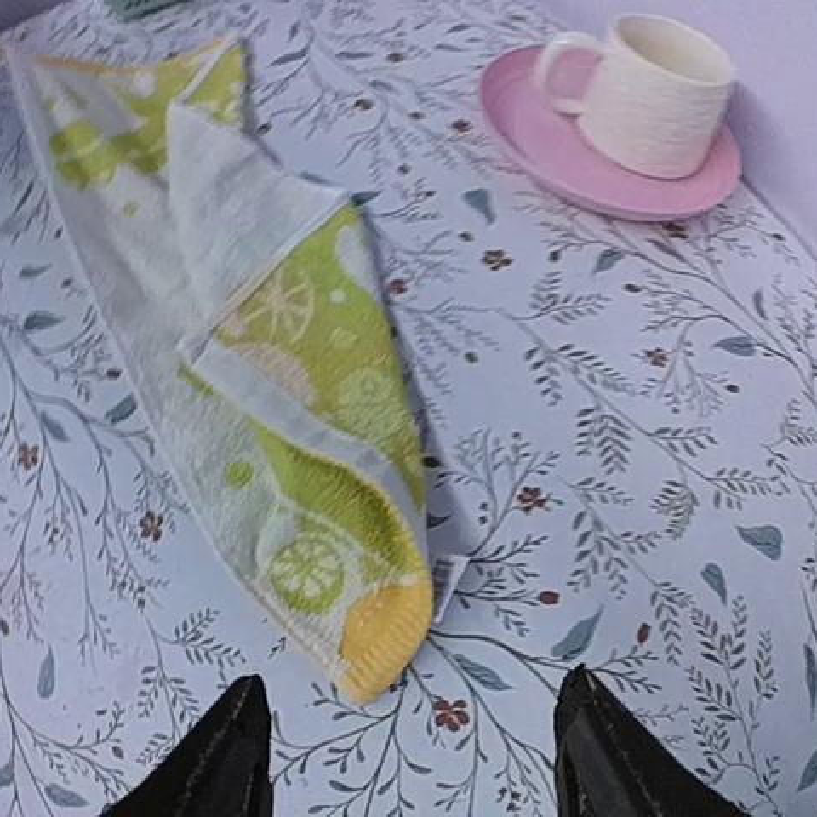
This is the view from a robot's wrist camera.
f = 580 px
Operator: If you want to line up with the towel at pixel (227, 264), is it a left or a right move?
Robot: Left.
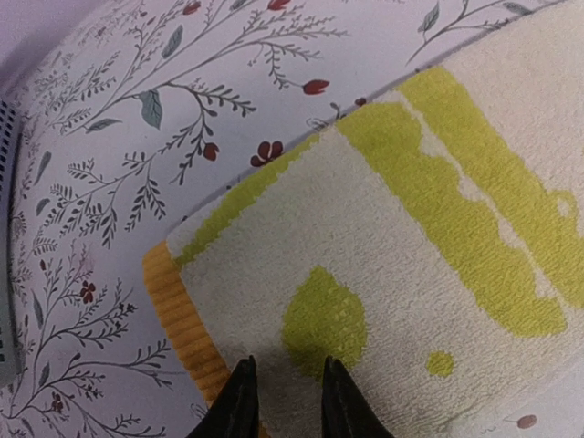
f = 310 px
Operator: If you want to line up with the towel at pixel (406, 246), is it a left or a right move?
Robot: Right.
